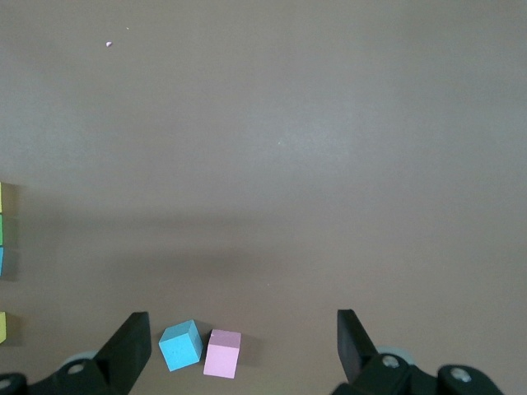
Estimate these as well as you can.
Input: i need the depth for the purple cube seen at [224, 343]
Output: 60.4 cm
Input: The purple cube seen at [224, 343] — how wide is it in reality?
Output: 5.6 cm
Input: To pick up the blue block seen at [179, 343], how wide is it across?
Output: 7.4 cm
Input: Give me the depth of the blue block seen at [179, 343].
Output: 59.0 cm
